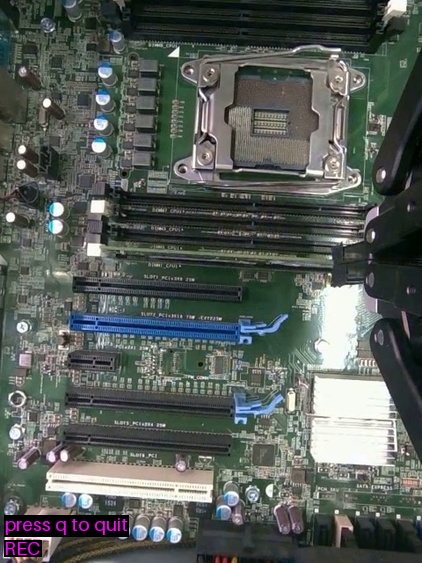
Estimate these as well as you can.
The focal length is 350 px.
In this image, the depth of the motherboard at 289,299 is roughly 19cm.
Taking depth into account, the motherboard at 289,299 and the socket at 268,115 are 10cm apart.
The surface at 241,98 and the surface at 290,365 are 15cm apart.
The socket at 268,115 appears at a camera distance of 19cm.
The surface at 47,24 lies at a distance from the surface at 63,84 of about 3cm.
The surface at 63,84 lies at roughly 19cm from the camera.
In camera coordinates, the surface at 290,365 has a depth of 19cm.
